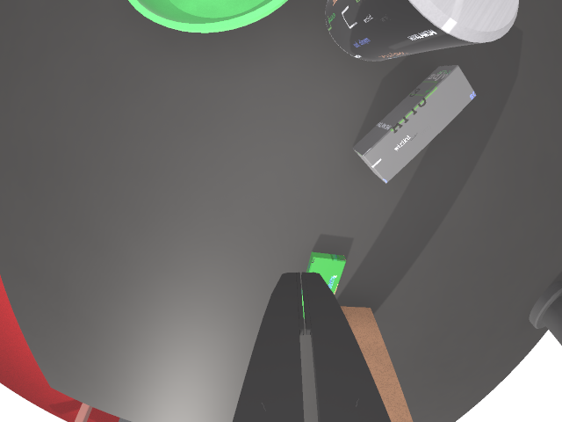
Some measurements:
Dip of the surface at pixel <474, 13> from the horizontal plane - 0 deg
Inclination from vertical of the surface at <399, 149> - 90 deg
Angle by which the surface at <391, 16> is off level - 90 deg
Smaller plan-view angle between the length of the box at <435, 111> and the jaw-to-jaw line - 45 deg
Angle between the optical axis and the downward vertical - 24 deg
